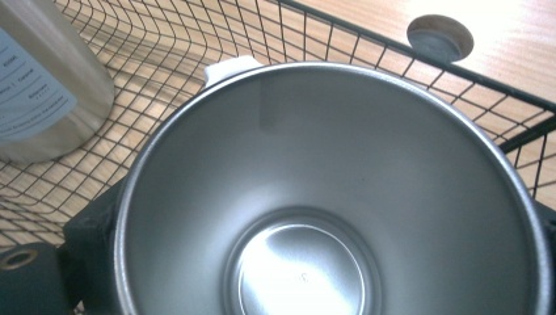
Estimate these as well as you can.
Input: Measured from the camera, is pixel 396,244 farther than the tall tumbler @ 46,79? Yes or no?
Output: No.
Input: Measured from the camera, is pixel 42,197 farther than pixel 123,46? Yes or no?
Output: No.
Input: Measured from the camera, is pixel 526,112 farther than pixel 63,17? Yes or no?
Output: Yes.
